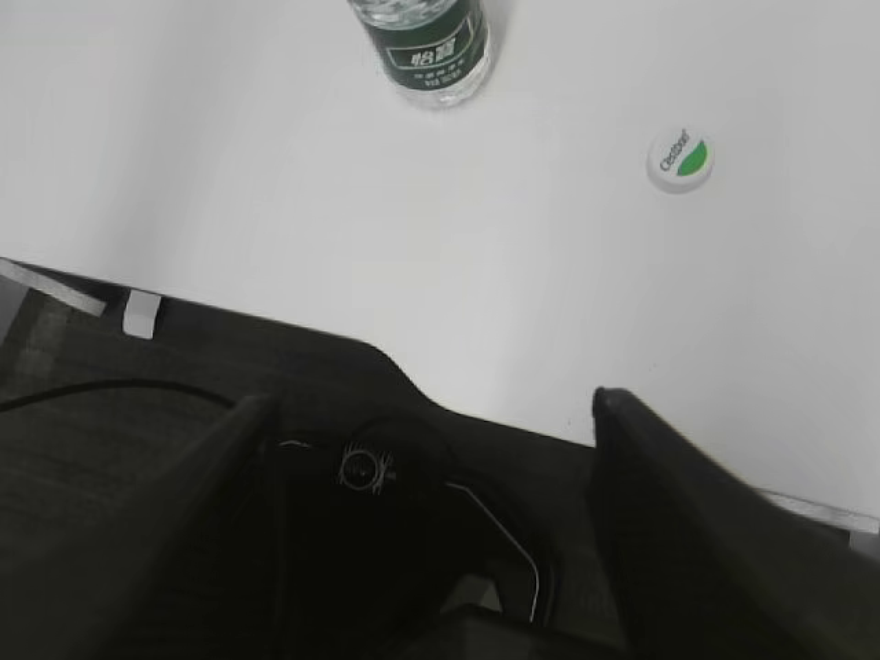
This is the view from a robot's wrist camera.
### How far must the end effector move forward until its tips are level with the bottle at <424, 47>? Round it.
9 inches.

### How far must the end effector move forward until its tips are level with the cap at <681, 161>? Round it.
9 inches.

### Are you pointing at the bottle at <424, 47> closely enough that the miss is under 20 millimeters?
No.

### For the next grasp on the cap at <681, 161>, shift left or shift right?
Right.

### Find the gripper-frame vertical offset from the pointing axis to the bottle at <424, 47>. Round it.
2 inches up.

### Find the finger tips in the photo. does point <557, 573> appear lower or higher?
Lower.

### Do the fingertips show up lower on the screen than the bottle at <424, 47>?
Yes.

